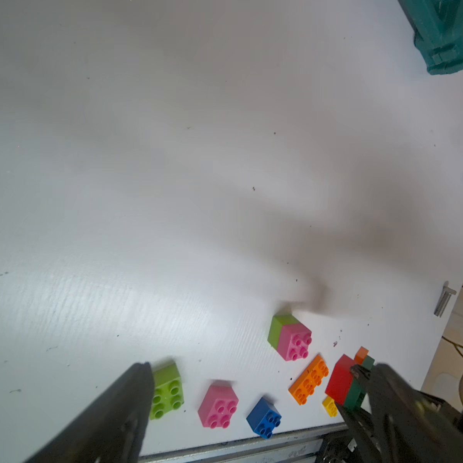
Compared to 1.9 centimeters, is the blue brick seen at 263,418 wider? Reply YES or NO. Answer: YES
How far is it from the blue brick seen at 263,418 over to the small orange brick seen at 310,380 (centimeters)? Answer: ~8.4 centimeters
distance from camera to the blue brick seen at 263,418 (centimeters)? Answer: ~32.0 centimeters
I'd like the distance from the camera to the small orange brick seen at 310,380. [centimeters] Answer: ~36.7 centimeters
